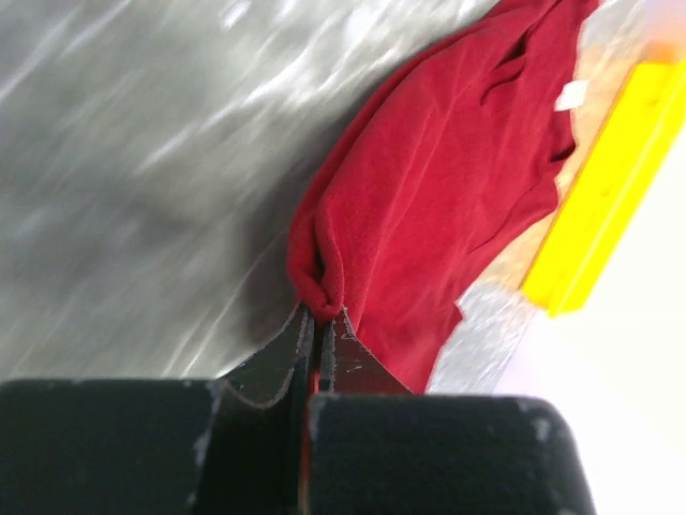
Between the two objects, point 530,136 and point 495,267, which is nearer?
point 530,136

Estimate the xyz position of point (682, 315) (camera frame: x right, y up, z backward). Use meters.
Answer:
(0.570, -0.093, -0.693)

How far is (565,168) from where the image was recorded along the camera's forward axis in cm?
53.6

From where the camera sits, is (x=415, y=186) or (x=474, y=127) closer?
(x=415, y=186)

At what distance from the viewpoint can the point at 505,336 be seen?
27.44 inches

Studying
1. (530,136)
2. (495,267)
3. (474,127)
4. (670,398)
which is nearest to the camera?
(474,127)

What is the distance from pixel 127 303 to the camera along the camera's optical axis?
17.6 centimetres

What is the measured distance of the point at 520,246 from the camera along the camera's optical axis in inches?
21.16

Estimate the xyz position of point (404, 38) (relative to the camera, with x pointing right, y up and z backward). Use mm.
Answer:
(34, 120, -226)

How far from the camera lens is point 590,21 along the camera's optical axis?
0.393 metres

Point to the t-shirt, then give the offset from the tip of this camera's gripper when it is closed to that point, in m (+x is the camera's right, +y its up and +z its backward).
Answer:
(429, 193), offset (0.067, 0.064, -0.142)

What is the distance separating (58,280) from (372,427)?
16.1cm

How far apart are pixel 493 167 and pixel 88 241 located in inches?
11.46

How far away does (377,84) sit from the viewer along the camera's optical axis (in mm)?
227

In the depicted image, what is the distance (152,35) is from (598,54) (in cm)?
47.9

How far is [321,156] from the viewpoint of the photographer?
0.720ft

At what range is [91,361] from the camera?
0.176 metres

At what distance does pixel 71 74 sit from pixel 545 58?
0.331 metres
